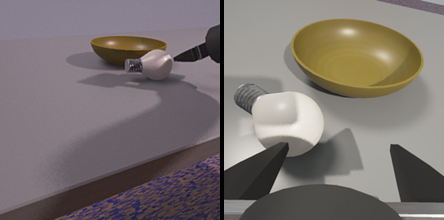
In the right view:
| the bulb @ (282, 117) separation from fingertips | 4.6 centimeters |
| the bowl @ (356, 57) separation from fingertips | 19.6 centimeters |
